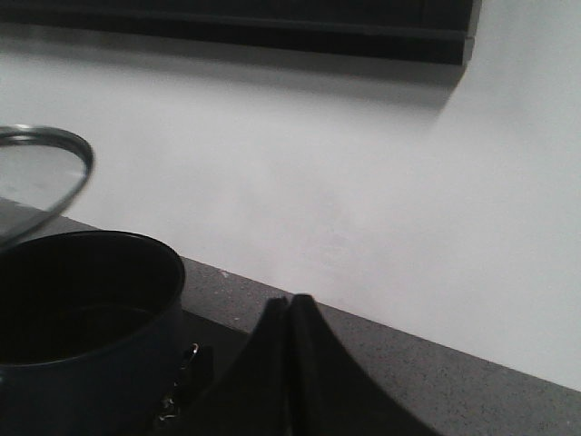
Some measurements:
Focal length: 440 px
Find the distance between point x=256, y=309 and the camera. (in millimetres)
559 millimetres
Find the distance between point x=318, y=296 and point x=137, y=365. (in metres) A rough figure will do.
0.30 metres
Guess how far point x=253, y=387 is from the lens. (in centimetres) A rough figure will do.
7 centimetres
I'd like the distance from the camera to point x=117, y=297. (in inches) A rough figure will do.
17 inches
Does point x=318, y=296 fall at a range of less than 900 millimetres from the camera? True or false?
True
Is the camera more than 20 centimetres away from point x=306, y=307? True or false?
False
